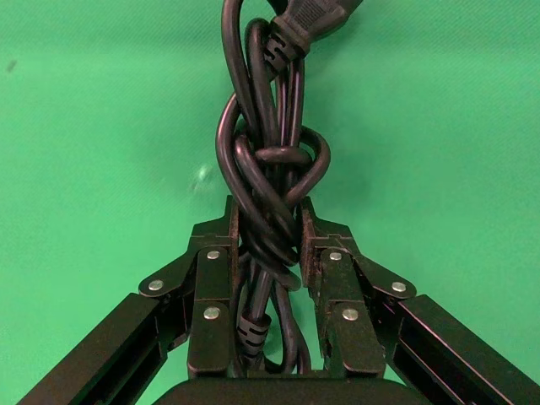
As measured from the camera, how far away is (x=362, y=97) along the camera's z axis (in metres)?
0.181

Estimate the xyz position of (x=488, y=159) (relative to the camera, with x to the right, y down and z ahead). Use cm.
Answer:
(10.6, -2.1, 18.5)

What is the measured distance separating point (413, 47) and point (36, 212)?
0.213m

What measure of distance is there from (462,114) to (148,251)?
175 millimetres

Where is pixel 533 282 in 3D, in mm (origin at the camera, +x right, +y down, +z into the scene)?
(136, 42, 197)

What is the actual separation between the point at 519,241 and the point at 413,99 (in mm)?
91

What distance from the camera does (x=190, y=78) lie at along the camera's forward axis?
0.591 ft

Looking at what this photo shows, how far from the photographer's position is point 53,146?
19.0 centimetres

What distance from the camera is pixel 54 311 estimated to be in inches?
8.29

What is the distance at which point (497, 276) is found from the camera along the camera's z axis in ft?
0.648

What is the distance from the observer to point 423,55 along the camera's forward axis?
17.6cm

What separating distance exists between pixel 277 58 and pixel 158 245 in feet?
0.383

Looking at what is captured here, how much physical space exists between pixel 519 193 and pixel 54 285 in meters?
0.256

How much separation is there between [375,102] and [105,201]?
0.488ft

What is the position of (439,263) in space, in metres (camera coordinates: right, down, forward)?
(0.088, 0.032, 0.197)

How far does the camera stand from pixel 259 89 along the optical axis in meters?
0.139

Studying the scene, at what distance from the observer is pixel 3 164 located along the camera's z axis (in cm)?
19.3

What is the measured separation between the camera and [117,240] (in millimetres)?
199
